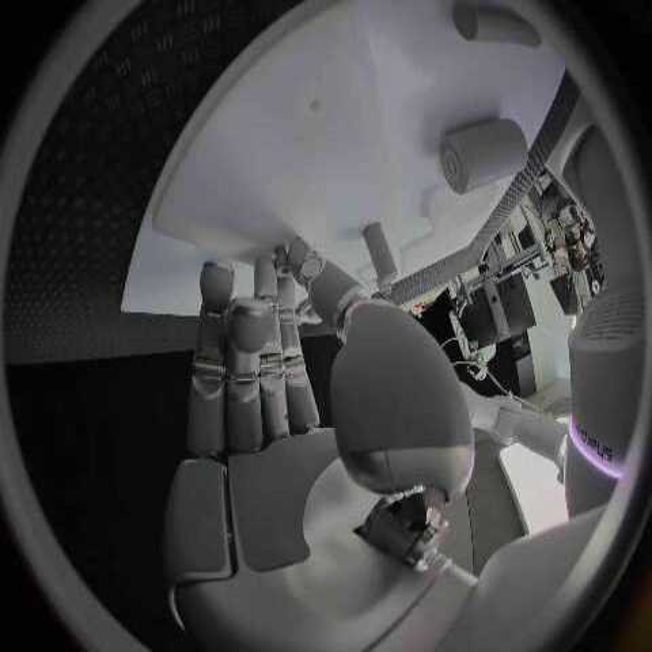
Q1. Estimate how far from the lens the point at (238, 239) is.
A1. about 95 mm

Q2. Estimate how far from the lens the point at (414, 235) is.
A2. about 190 mm

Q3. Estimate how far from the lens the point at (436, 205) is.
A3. about 140 mm

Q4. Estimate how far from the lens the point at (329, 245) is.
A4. about 138 mm

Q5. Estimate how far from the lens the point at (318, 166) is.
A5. about 73 mm

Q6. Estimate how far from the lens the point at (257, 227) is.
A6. about 93 mm

